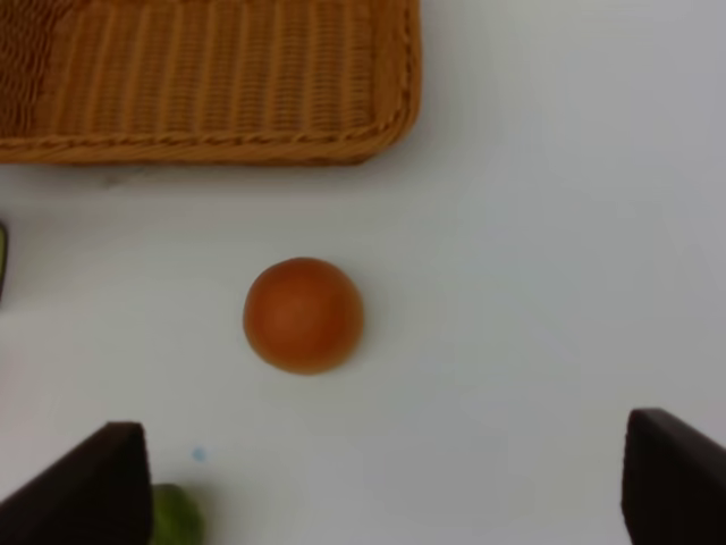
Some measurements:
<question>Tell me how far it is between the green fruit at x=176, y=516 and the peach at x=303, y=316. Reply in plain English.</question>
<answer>That's roughly 11.7 cm.</answer>
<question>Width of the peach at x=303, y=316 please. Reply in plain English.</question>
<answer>I'd estimate 6.6 cm.</answer>
